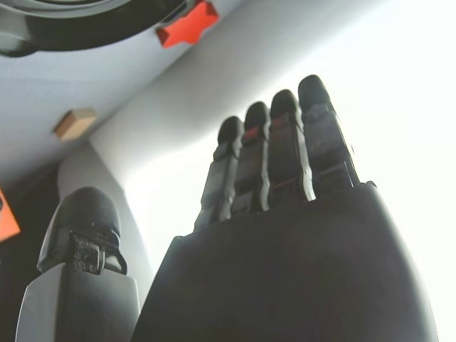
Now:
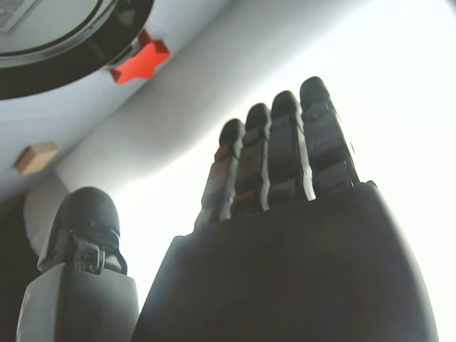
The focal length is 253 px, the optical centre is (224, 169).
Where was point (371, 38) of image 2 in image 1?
[435, 7]
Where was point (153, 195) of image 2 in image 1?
[186, 168]
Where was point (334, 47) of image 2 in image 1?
[393, 15]
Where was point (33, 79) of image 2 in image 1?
[89, 32]
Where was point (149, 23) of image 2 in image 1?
out of view
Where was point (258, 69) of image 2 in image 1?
[307, 37]
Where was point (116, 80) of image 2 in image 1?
[163, 43]
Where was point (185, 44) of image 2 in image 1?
[232, 9]
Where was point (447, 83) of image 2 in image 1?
out of view
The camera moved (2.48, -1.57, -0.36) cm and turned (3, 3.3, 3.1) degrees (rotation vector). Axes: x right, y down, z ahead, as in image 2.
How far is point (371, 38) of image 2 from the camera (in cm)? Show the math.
Match in image 1: (435, 7)
Lens distortion: too large to triangulate
Depth by eye ≈ 22.8 cm
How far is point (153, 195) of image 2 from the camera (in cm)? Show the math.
Match in image 1: (186, 168)
Lens distortion: small
Corrected for the turn = (186, 168) rotated by (-3, -3.3, -3.1) degrees = (171, 184)
Shift in x = 171 - 153 = 18 px
Pixels from centre = 171 - 224 = -53 px
Depth = (focal length * move right - pixels from centre * move ahead) / shift = (253 * 2.48 - (-53) * (-0.36)) / 18 = (627.44 - 19.08) / 18 = 608.36 / 18 = 33.8 cm
